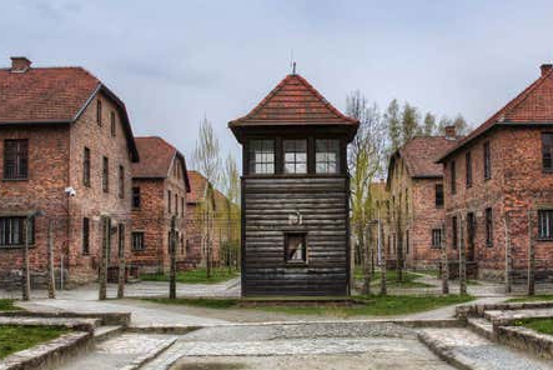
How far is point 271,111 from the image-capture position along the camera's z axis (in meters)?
20.9

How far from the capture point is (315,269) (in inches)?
801

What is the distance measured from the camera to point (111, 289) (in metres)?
26.9

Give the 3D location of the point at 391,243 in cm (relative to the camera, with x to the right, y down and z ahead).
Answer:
(848, 430, 5116)

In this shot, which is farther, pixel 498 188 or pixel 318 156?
pixel 498 188

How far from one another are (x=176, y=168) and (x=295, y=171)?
96.1 ft

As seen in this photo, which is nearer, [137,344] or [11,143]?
[137,344]

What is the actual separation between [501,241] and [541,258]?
5.33 feet

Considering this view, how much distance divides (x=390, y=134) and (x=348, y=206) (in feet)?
118

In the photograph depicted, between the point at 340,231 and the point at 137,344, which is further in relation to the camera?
the point at 340,231

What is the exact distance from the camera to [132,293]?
24.6m

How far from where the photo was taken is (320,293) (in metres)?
20.2

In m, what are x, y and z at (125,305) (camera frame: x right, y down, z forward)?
(-4.07, 3.25, 18.59)

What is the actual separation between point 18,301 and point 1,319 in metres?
7.54

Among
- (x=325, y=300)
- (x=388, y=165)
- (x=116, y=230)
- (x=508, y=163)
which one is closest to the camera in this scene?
(x=325, y=300)

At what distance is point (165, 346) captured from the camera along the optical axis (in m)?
11.3

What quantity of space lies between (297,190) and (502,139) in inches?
424

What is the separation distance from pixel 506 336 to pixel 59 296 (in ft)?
51.8

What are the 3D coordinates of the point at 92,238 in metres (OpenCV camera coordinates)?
(-8.07, 2.34, 30.43)

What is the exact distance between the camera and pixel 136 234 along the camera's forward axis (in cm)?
4286

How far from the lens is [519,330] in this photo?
34.0ft

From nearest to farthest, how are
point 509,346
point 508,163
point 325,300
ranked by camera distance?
1. point 509,346
2. point 325,300
3. point 508,163

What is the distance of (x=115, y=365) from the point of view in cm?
930
